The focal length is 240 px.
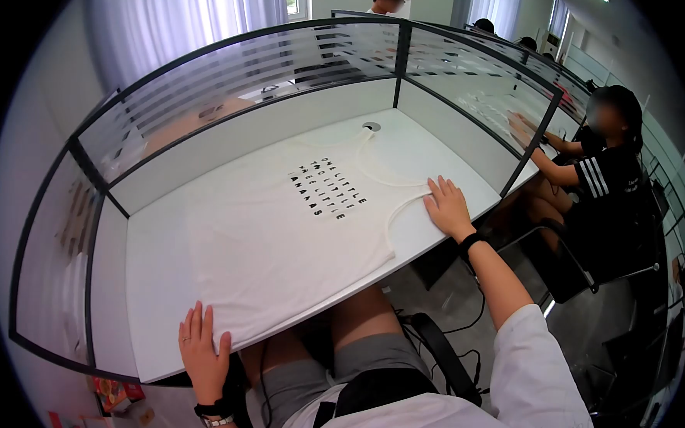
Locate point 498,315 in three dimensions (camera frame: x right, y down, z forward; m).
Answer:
(0.243, 0.154, 0.287)

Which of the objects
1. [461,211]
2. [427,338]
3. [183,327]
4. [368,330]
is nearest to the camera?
[183,327]

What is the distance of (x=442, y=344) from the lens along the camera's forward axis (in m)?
0.42

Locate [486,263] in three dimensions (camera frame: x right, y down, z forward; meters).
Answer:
(0.248, 0.081, 0.348)

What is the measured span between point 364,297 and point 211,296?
0.38 metres

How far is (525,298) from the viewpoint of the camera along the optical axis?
0.879 feet

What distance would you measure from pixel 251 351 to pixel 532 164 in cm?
108.6

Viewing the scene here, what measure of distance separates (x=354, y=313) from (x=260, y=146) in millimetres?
534

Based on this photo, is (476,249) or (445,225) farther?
(445,225)

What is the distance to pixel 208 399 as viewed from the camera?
0.26 m

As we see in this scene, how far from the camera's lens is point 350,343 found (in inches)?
20.52

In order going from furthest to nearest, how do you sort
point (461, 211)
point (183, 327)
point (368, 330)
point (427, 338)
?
point (368, 330)
point (461, 211)
point (427, 338)
point (183, 327)

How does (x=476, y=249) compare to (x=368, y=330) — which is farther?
(x=368, y=330)

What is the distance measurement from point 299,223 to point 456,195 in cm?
37.0

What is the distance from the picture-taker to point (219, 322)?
1.191 ft

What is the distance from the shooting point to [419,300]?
3.914 feet

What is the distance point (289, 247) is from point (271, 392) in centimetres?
34.0

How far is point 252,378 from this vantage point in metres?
0.44

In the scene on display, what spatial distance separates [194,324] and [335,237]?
32.7 cm

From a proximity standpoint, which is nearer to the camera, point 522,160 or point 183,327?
point 183,327

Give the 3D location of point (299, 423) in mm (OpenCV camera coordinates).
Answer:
(-93, 422, 335)

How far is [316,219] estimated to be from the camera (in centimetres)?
50.2

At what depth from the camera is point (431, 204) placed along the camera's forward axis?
19.85 inches
